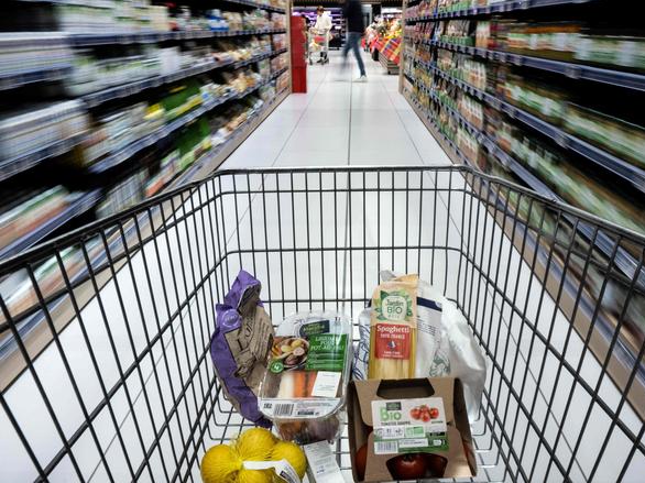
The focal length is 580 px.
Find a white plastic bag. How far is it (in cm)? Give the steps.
Location: (435, 344)
Endpoints: (365, 308), (485, 376)
Size in pixels = sqrt((485 - 365)**2 + (376 - 308)**2) = 138 px
Actual size ~ 26.8 cm
Depth = focal length * actual size / size in pixels = 580 * 26.8 / 138 = 112.6 cm
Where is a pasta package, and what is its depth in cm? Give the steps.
Location: (393, 329)
Endpoints: (389, 377), (398, 276)
Size in pixels = sqrt((398 - 389)**2 + (377 - 276)**2) = 101 px
Actual size ~ 19.5 cm
Depth = focal length * actual size / size in pixels = 580 * 19.5 / 101 = 112.0 cm
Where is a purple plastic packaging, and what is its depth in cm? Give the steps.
Location: (242, 346)
Endpoints: (241, 271), (246, 418)
Size in pixels = sqrt((246 - 241)**2 + (418 - 271)**2) = 147 px
Actual size ~ 27.5 cm
Depth = focal length * actual size / size in pixels = 580 * 27.5 / 147 = 108.5 cm
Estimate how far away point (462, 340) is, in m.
1.130
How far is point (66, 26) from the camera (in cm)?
158.7
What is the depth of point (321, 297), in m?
1.654
